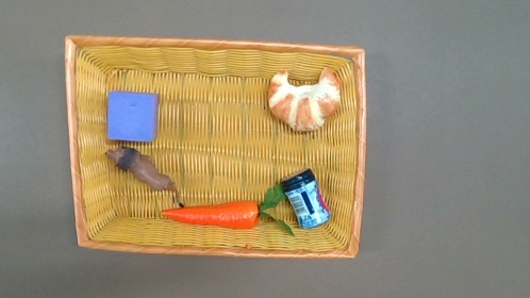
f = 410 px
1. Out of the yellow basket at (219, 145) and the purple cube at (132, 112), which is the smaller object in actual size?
purple cube
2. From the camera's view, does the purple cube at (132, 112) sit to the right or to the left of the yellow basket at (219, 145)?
left
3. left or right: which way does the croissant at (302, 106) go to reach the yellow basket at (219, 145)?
left
